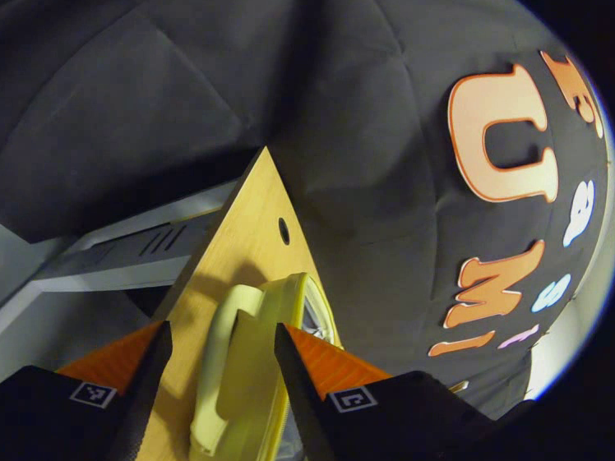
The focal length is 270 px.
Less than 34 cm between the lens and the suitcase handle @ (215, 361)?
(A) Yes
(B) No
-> A
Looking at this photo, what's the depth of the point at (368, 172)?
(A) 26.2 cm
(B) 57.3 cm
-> B
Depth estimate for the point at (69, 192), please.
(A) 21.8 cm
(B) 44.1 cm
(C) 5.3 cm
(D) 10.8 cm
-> B
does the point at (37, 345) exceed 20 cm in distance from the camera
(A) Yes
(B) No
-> A
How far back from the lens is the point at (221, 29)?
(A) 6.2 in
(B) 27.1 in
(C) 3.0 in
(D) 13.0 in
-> D
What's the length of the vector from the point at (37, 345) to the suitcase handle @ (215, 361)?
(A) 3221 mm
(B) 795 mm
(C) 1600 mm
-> B
